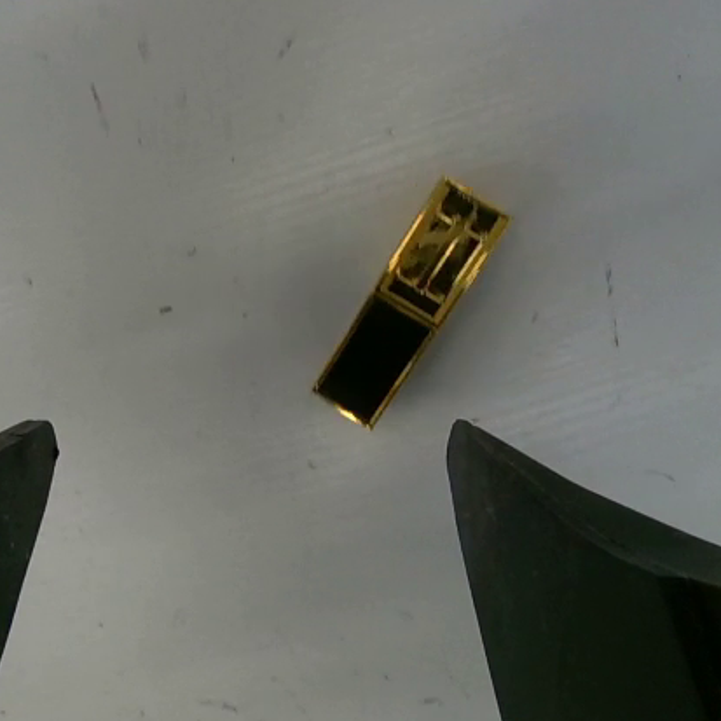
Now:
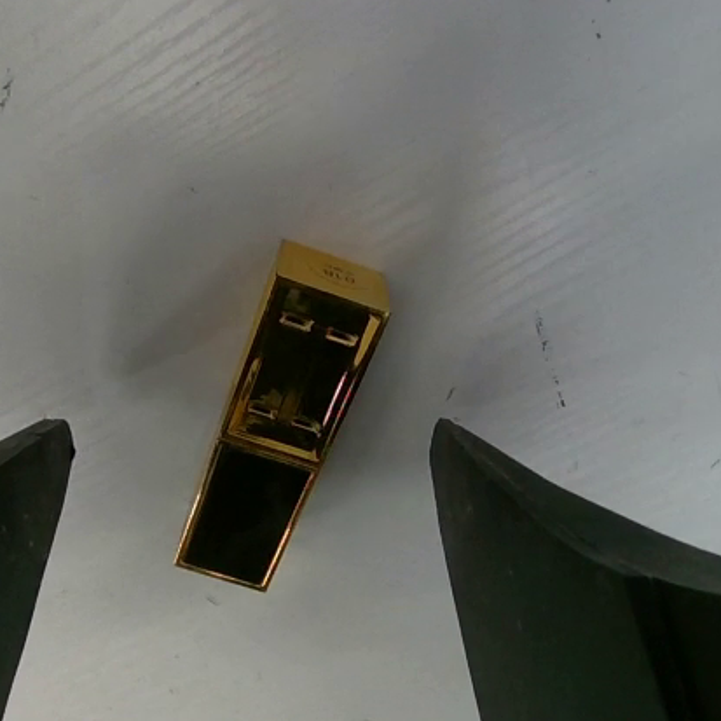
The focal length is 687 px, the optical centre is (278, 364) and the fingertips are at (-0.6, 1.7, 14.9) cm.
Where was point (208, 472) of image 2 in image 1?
[357, 318]
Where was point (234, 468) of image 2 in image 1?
[376, 318]
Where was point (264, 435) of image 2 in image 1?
[403, 297]
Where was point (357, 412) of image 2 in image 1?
[466, 312]
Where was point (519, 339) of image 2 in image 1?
[591, 285]
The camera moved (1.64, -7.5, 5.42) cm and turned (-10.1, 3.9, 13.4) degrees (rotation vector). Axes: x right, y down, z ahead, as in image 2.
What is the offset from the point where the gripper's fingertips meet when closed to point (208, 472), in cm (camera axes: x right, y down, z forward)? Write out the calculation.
In image 1: (357, 318)
Lens distortion: small
Corrected for the turn = (357, 318) rotated by (10.1, -3.9, -13.4) degrees = (284, 183)
Disparity in y = 183 - 472 = -289 px
Pixels from centre = 183 - 364 = -181 px
Depth = (focal length * move down - pixels from centre * move ahead) / disparity = (687 * (-7.5) - (-181) * 5.42) / (-289) = (-5152.5 - (-981.02)) / (-289) = -4171.48 / (-289) = 14.4 cm
Right of the camera = (x - centre x) * depth / focal length = (208 - 278) * 14.4 / 687 = -1.5 cm
Down from the camera = (y - centre y) * depth / focal length = (472 - 364) * 14.4 / 687 = 2.3 cm
Offset = (right, down, depth) - fingertips = (-1.5, 2.3, 14.4) - (-0.6, 1.7, 14.9) = (-0.9, 0.6, -0.5) cm
Between the fingers? yes
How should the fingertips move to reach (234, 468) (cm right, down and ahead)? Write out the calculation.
In image 1: (376, 318)
Lens distortion: small
Corrected for the turn = (376, 318) rotated by (10.1, -3.9, -13.4) degrees = (303, 179)
Disparity in y = 179 - 468 = -289 px
Pixels from centre = 179 - 364 = -185 px
Depth = (focal length * move down - pixels from centre * move ahead) / disparity = (687 * (-7.5) - (-185) * 5.42) / (-289) = (-5152.5 - (-1002.7)) / (-289) = -4149.8 / (-289) = 14.4 cm
Right of the camera = (x - centre x) * depth / focal length = (234 - 278) * 14.4 / 687 = -0.9 cm
Down from the camera = (y - centre y) * depth / focal length = (468 - 364) * 14.4 / 687 = 2.2 cm
Offset = (right, down, depth) - fingertips = (-0.9, 2.2, 14.4) - (-0.6, 1.7, 14.9) = (-0.3, 0.5, -0.5) cm
Between the fingers? yes
